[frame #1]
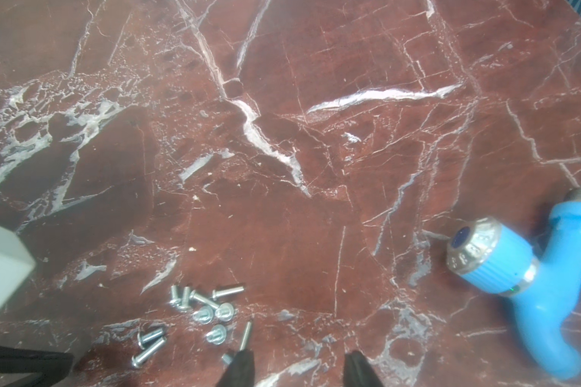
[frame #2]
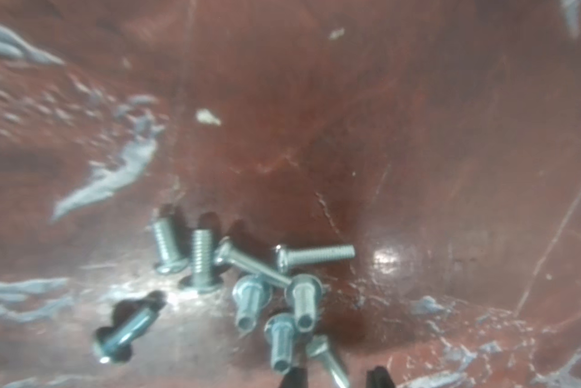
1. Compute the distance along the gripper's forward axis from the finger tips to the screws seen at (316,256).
11 millimetres or so.
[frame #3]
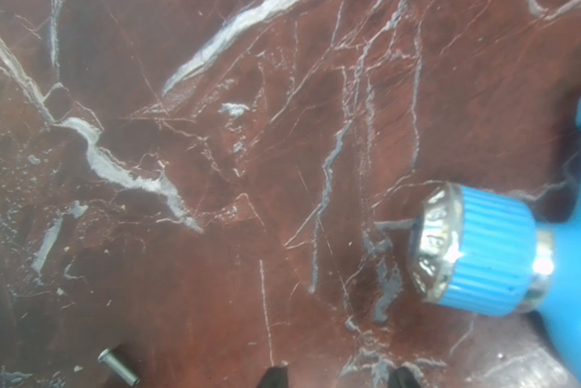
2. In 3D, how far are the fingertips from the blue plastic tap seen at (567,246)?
It measures 80 millimetres.
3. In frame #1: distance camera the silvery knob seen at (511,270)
Roughly 143 millimetres.
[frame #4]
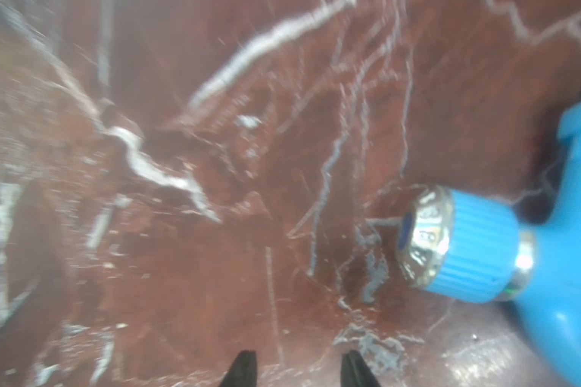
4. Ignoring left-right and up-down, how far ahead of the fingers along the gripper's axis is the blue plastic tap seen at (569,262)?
That'd be 9 millimetres.
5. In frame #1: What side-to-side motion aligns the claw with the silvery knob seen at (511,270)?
Looks like 118 millimetres to the right.
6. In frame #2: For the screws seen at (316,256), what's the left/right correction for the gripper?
6 millimetres to the left, approximately.
